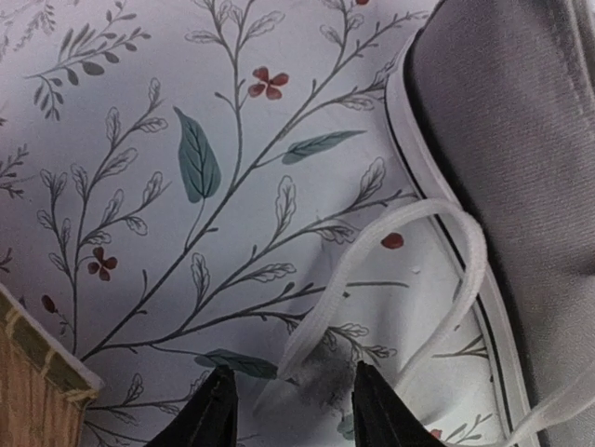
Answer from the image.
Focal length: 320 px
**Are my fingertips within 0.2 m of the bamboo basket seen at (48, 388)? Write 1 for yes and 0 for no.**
1

